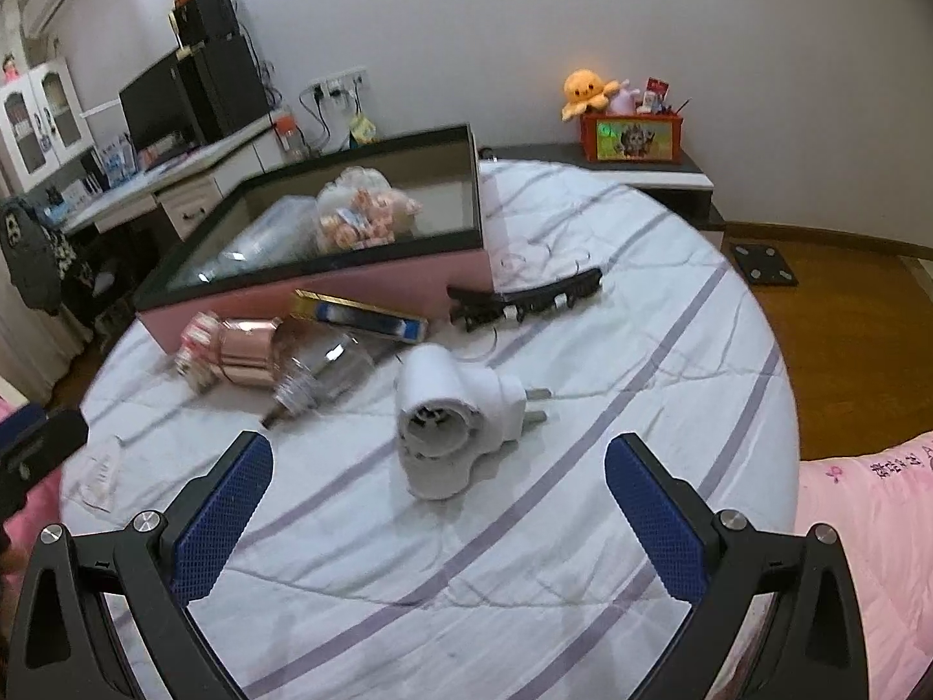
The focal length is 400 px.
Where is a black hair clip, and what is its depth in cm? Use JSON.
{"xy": [481, 307], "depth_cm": 22.7}
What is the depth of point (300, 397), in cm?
20.6
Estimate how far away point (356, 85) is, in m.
1.262
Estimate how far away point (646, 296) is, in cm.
22.0
